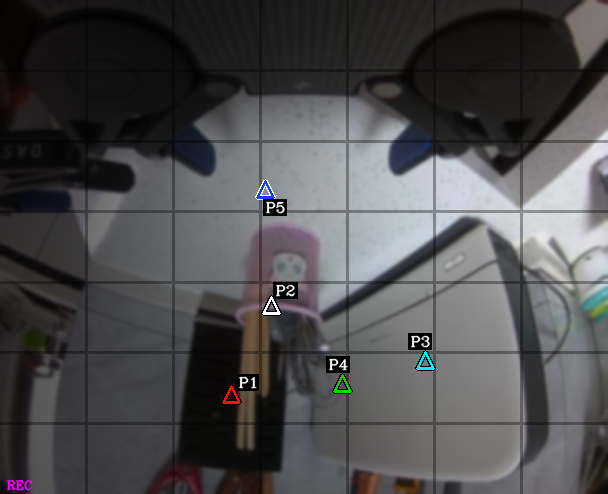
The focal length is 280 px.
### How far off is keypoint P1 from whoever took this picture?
The estimated depth of keypoint P1 from the camera is 14.8 inches.

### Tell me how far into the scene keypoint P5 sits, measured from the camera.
The depth of keypoint P5 is 10.5 inches.

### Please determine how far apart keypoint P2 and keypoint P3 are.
The direct distance between keypoint P2 and keypoint P3 works out to 7.0 inches.

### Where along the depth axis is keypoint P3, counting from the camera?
Keypoint P3 has a depth from the camera of 10.7 inches.

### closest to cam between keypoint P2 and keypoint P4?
Of keypoint P2 and keypoint P4, the one in front from the camera's view is keypoint P2.

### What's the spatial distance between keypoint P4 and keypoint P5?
The distance separating keypoint P4 and keypoint P5 is roughly 11.6 inches.

